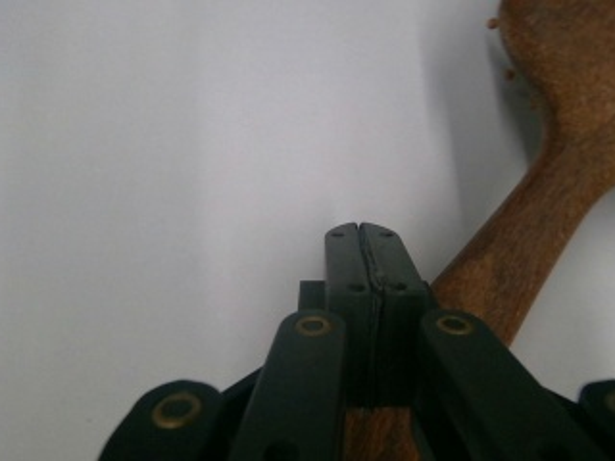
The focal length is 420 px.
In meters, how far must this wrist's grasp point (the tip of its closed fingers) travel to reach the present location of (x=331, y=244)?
0.019

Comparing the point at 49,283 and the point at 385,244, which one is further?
the point at 49,283

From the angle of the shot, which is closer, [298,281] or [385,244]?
[385,244]

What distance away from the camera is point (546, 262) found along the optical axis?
0.087 m

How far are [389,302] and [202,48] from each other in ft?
0.339

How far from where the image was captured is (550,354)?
11.5cm

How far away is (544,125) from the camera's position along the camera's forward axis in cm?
9.3

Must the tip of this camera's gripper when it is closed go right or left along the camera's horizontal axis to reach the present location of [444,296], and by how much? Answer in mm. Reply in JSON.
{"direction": "right", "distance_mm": 17}

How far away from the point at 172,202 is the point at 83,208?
0.086 feet

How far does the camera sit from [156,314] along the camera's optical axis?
0.391 ft

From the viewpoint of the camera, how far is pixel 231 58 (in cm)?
13.3

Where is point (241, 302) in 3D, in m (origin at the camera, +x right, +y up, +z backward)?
(-0.019, -0.020, -0.119)

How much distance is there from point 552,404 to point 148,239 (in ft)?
0.351

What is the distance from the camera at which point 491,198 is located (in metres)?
0.124

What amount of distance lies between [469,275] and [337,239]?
3.0 centimetres

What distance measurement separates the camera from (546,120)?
9.3cm

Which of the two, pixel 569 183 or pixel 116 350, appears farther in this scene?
pixel 116 350

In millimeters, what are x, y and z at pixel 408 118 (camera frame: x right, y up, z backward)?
(31, 35, -129)

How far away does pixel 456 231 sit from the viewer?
0.122m

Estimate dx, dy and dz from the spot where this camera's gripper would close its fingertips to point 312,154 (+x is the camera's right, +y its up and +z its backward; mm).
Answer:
(-11, 32, -15)

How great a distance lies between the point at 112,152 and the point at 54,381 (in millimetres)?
67

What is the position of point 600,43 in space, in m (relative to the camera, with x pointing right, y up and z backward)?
(0.062, 0.040, -0.086)

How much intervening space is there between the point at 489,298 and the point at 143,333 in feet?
0.300

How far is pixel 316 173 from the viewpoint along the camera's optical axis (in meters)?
0.126

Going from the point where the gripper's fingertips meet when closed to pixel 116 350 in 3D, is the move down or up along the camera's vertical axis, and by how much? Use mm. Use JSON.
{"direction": "down", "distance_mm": 25}
